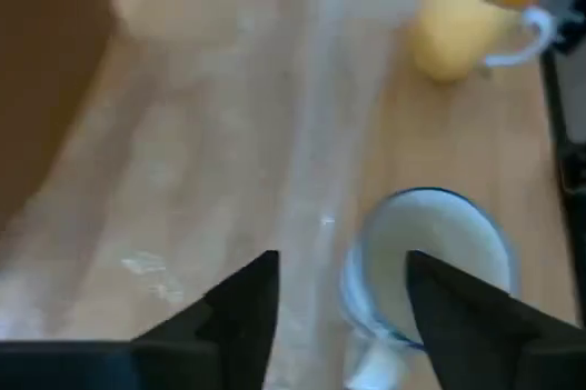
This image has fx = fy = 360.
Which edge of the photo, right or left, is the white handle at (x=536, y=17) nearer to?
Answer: Right
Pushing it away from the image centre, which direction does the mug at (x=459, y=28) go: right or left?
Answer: Right
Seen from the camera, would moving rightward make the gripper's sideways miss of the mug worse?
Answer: No
